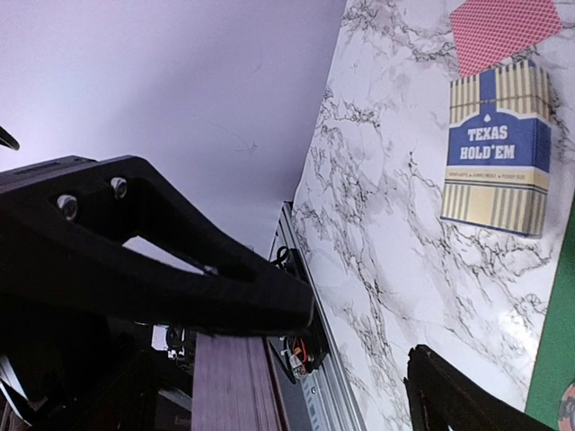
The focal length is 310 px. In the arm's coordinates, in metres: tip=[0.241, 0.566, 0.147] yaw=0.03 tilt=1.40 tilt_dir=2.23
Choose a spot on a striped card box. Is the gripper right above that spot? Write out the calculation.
Striped card box: at (496, 188)
Where the gripper would land: (283, 370)
Gap right in the picture ≈ 0.025 m
Gap up in the picture ≈ 0.074 m
Picture right, in the arm's axes = (cos(yaw), sin(yaw)) = (cos(0.03), sin(0.03)) = (1.000, 0.030)
Picture up, in the arm's axes = (-sin(yaw), cos(yaw)) = (-0.030, 1.000)
Move = gap right × picture right + gap up × picture up = 0.025 × (1.000, 0.030) + 0.074 × (-0.030, 1.000) = (0.023, 0.075) m
Target = tip + move = (0.241, 0.566) + (0.023, 0.075) = (0.264, 0.641) m
Distance to move = √(0.023² + 0.075²) = 0.078 m
Lined up (within 0.02 m)? 0.078 ≥ 0.02, so no
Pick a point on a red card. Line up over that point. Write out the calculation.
Red card: at (491, 29)
Where the gripper would land: (283, 370)
Gap right in the picture ≈ 0.069 m
Gap up in the picture ≈ 0.176 m
Picture right, in the arm's axes = (cos(yaw), sin(yaw)) = (cos(0.03), sin(0.03)) = (1.000, 0.030)
Picture up, in the arm's axes = (-sin(yaw), cos(yaw)) = (-0.030, 1.000)
Move = gap right × picture right + gap up × picture up = 0.069 × (1.000, 0.030) + 0.176 × (-0.030, 1.000) = (0.064, 0.178) m
Target = tip + move = (0.241, 0.566) + (0.064, 0.178) = (0.305, 0.744) m
Distance to move = √(0.064² + 0.178²) = 0.189 m
Already lined up (within 0.02 m)? 0.189 ≥ 0.02, so no
